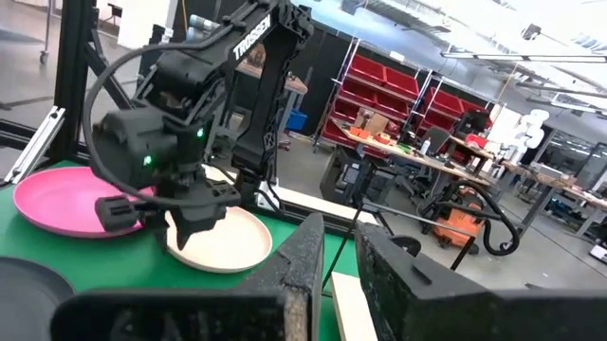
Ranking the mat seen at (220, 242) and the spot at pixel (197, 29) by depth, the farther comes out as the spot at pixel (197, 29).
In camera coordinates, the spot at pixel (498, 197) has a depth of 3.21 m.
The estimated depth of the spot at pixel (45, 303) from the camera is 0.31 m.
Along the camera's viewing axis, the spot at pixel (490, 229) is 3.07 m out.
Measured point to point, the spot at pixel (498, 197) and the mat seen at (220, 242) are 3.48 m apart.
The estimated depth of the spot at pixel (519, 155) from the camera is 2.99 m.
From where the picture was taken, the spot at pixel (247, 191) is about 0.64 m away.
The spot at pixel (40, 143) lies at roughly 0.52 m from the camera.
